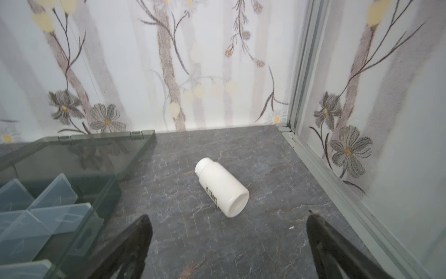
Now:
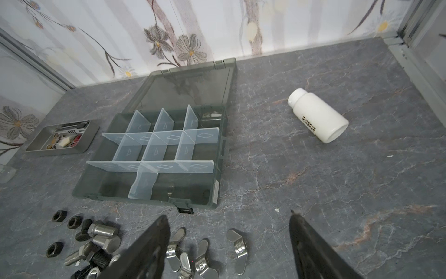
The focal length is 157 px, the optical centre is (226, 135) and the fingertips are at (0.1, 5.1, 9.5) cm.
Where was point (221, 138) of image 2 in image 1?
[89, 220]
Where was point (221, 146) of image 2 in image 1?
[82, 234]
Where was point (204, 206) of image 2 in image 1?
out of view
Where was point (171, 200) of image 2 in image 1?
out of view
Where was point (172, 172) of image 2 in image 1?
out of view
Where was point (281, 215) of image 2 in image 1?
out of view
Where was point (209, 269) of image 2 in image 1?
out of view
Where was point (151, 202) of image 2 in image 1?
out of view
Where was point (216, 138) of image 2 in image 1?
[80, 221]
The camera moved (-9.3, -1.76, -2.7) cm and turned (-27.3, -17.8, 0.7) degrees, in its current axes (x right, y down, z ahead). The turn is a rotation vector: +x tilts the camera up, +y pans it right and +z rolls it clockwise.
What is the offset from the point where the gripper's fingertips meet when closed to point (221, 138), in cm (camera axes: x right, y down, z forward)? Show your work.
In image 1: (89, 220)
Lens distortion: small
With the camera's turn undone = (89, 220) rotated by (27.3, 17.8, -0.7) degrees = (168, 132)
Disparity in x = 168 − 221 = -53 px
Pixels from centre = 168 − 226 = -58 px
Depth = (focal length × move right − pixels from centre × move ahead) ÷ disparity = (157 × (-9.3) − (-58) × (-2.7)) ÷ (-53) = (-1460.1 − 156.6) ÷ (-53) = -1616.7 ÷ (-53) = 30.5 cm
Right of the camera = (x − centre x) × depth ÷ focal length = (221 − 226) × 30.5 ÷ 157 = -1.0 cm
Down from the camera = (y − centre y) × depth ÷ focal length = (138 − 135) × 30.5 ÷ 157 = 0.6 cm
Offset = (right, down, depth) − fingertips = (-1.0, 0.6, 30.5) − (0.1, 5.1, 9.5) = (-1.1, -4.5, 21.0) cm
Between the fingers? no
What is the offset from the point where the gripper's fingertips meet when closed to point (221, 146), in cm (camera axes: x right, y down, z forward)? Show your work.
In image 1: (82, 234)
Lens distortion: small
With the camera's turn undone = (82, 234) rotated by (27.3, 17.8, -0.7) degrees = (166, 141)
Disparity in x = 166 − 221 = -55 px
Pixels from centre = 166 − 226 = -60 px
Depth = (focal length × move right − pixels from centre × move ahead) ÷ disparity = (157 × (-9.3) − (-60) × (-2.7)) ÷ (-55) = (-1460.1 − 162) ÷ (-55) = -1622.1 ÷ (-55) = 29.5 cm
Right of the camera ≈ -0.9 cm
Down from the camera ≈ 1.9 cm
Offset = (right, down, depth) − fingertips = (-0.9, 1.9, 29.5) − (0.1, 5.1, 9.5) = (-1.0, -3.2, 20.0) cm
Between the fingers? no
